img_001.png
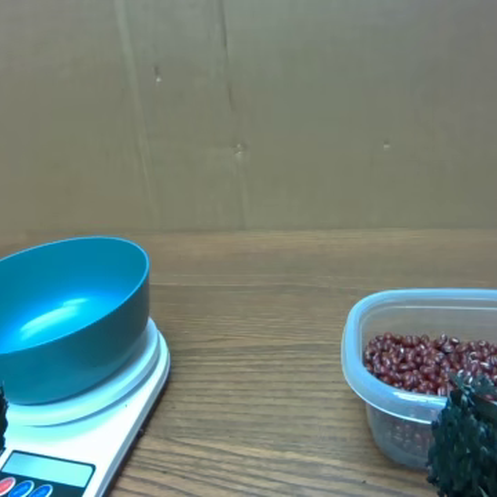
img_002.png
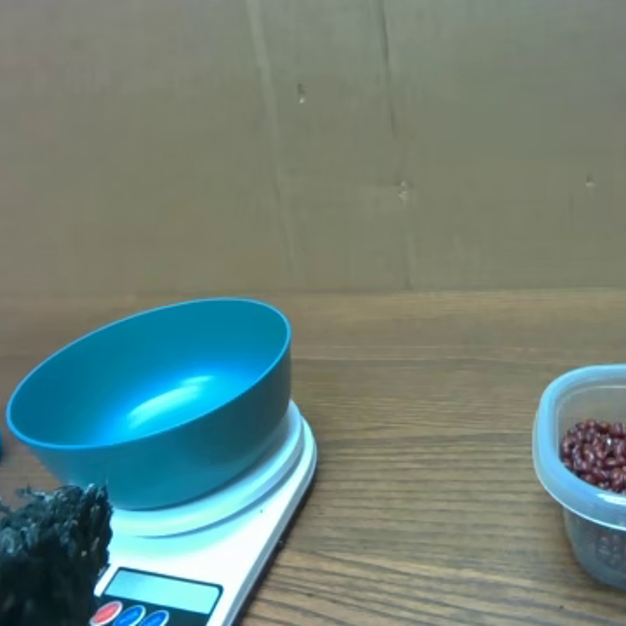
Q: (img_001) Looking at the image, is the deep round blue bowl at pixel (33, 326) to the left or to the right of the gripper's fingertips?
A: left
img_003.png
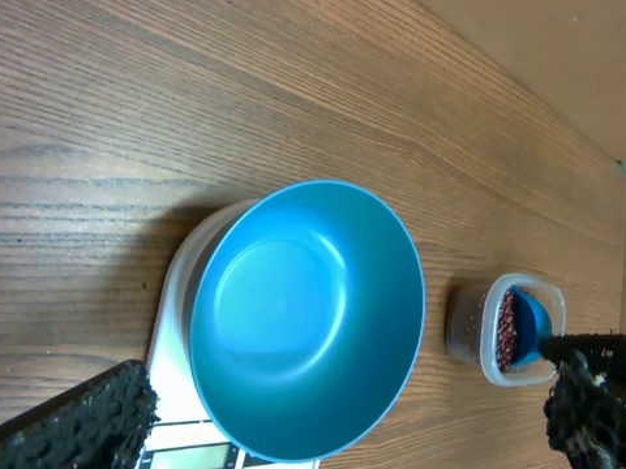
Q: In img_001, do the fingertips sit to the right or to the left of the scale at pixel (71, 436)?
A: right
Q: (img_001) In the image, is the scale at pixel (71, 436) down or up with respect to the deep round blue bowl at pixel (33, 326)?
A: down
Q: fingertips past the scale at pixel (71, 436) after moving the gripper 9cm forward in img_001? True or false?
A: false
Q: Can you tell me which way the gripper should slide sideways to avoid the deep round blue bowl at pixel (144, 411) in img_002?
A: right
